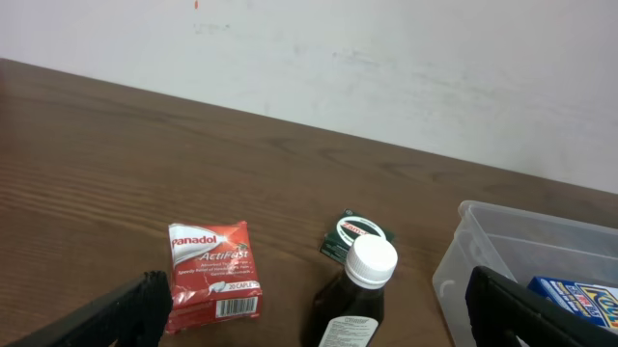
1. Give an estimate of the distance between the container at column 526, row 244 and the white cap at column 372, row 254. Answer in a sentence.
They're about 21.6 cm apart.
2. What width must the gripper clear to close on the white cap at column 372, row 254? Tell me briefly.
Best guess: 2.9 cm.
